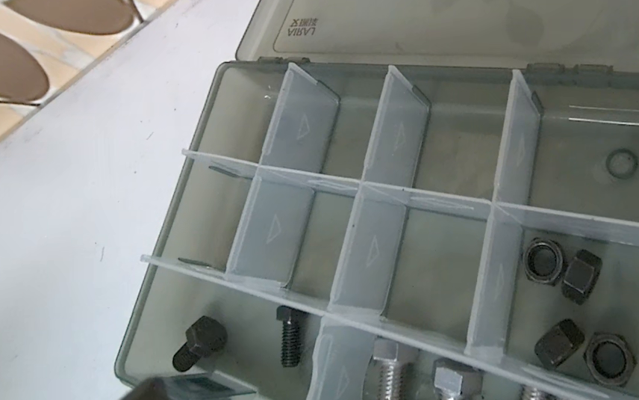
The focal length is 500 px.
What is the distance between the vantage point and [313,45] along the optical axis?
1.191ft

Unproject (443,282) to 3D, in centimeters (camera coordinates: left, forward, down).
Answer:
(-7.1, 28.1, 4.2)

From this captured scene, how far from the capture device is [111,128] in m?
0.51

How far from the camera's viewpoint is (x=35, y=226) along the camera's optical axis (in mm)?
534

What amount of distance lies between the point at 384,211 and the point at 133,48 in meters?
0.36

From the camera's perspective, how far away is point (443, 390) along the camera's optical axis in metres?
0.25

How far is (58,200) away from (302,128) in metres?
0.30

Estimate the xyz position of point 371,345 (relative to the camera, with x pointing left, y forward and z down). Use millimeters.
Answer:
(-32, 292, 73)

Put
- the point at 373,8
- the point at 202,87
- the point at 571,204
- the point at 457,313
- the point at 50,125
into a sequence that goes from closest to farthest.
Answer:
the point at 571,204
the point at 457,313
the point at 373,8
the point at 202,87
the point at 50,125

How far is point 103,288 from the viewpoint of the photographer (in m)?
0.45

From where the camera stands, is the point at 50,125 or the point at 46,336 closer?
the point at 46,336

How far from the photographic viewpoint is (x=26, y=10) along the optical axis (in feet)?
1.69

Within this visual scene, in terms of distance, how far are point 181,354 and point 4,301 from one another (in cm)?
25.3

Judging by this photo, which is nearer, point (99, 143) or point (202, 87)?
point (202, 87)

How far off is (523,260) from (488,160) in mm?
61

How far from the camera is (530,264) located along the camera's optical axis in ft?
0.81

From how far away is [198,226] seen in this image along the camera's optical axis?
373 mm

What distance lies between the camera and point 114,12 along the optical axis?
53.6cm

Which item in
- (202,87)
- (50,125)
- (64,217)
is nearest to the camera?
(202,87)

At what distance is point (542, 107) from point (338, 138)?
14.0 centimetres

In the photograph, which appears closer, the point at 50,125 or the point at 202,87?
the point at 202,87

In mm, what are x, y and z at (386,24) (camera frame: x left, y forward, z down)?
(-48, 339, -116)

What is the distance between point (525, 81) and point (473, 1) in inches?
3.76
